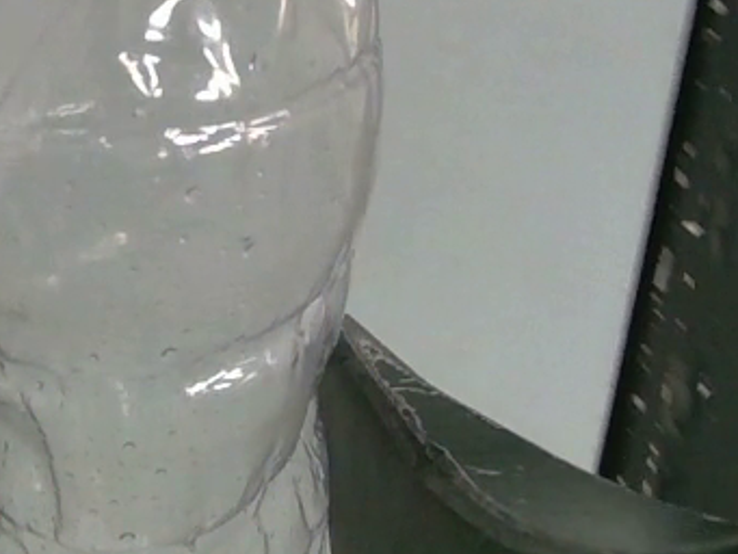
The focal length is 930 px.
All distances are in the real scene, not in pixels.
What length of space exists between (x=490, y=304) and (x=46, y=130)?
274 millimetres

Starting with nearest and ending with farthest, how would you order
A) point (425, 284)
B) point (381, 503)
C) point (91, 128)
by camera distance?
1. point (91, 128)
2. point (381, 503)
3. point (425, 284)

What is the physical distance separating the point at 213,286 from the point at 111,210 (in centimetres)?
1.3

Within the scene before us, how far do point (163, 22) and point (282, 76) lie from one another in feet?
0.042

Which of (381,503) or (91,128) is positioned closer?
(91,128)

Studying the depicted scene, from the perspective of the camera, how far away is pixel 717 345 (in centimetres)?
34.3

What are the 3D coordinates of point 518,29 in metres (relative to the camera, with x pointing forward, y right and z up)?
(0.357, 0.053, 0.092)

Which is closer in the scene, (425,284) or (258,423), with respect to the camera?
(258,423)

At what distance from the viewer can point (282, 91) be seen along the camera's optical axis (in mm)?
86

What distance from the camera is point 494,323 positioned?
1.114 feet

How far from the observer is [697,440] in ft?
1.109

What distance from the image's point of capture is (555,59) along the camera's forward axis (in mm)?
356

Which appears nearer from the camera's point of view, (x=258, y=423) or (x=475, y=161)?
(x=258, y=423)

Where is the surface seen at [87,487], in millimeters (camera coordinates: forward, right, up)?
(95, -29, -22)

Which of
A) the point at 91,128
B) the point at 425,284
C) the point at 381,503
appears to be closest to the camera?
the point at 91,128

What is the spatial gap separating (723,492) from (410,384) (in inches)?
9.95

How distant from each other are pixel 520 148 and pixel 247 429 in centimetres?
26.5

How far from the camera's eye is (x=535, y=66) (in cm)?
35.5

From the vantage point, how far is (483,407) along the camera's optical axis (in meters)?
0.335

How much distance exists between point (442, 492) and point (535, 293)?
26.5 cm

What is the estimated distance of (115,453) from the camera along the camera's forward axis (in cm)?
9.3

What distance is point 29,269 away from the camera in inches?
3.16

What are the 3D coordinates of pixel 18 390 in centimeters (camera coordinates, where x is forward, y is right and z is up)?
(8.8, -3.4, -1.1)
